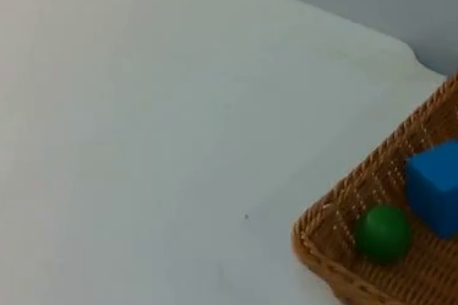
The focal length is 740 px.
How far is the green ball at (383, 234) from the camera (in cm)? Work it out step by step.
Real span ≈ 4.5 cm
Endpoints: (383, 205), (383, 263)
Span in the image = 263 - 205 = 58 px
Distance = focal length · real span / span in the image = 740 · 4.5 / 58 = 57.4 cm
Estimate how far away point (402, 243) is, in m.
0.562
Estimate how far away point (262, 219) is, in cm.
64.3
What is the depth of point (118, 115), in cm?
75.4
